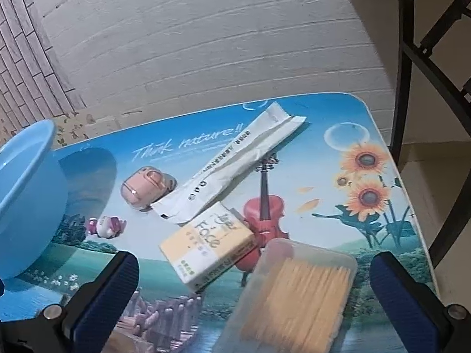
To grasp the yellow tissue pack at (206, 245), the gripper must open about 0.063 meters.
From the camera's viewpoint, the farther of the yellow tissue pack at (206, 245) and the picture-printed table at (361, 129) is the picture-printed table.
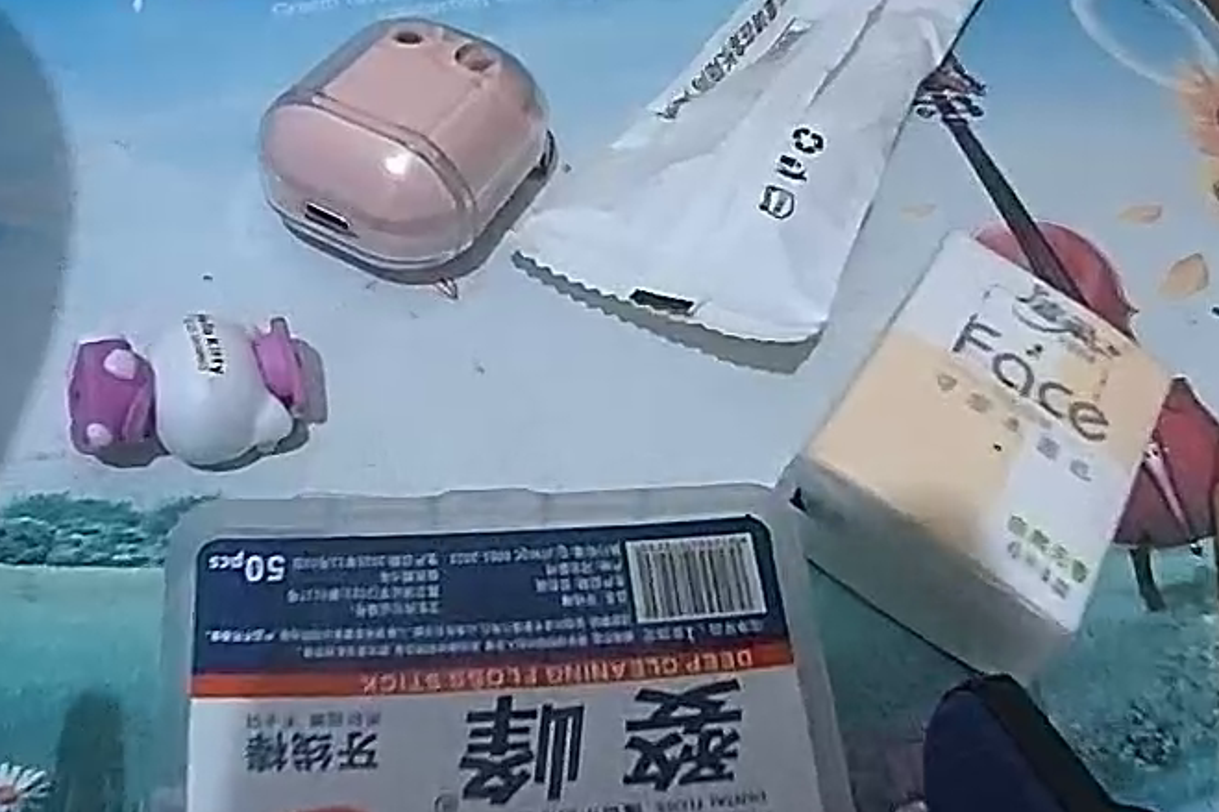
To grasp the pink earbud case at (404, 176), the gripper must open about 0.047 meters.
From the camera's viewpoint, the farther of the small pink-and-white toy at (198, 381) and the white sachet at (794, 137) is the white sachet.
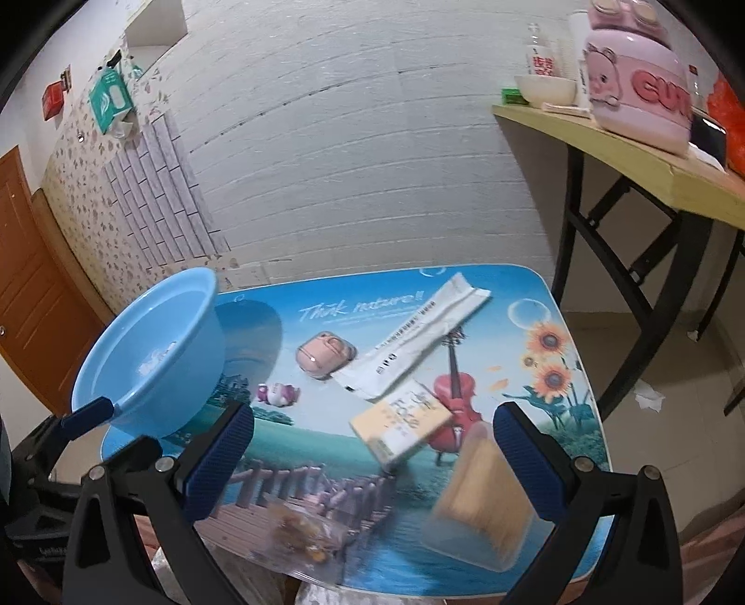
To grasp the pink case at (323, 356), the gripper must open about 0.050 meters.
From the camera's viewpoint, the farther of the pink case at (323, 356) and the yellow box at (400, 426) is the pink case.
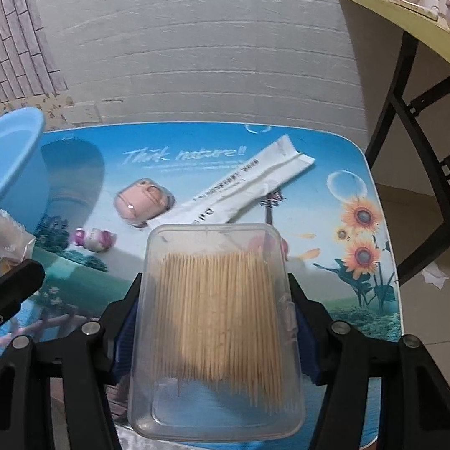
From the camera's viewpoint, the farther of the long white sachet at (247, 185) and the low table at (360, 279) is the long white sachet.
